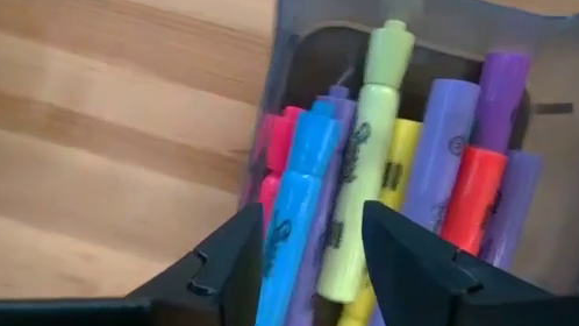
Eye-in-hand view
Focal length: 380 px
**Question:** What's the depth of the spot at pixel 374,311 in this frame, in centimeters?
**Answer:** 16.6

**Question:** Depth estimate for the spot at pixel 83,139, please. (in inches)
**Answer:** 7.0

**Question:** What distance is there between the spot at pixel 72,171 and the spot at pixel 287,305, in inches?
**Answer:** 4.7

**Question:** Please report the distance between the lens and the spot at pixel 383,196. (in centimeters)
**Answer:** 16.3

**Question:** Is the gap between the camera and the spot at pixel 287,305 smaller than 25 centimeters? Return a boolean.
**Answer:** True

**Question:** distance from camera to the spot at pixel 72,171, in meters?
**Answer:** 0.180

